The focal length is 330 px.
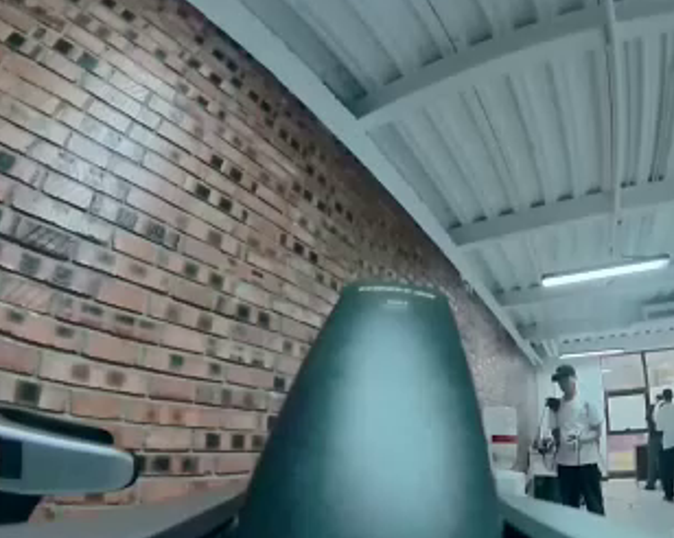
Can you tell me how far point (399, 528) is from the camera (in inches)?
2.40

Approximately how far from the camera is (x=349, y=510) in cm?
6.5

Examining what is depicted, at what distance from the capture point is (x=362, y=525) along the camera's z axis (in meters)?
0.062

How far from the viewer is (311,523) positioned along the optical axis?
0.065 m

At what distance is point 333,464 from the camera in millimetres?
74

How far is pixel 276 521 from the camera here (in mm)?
68
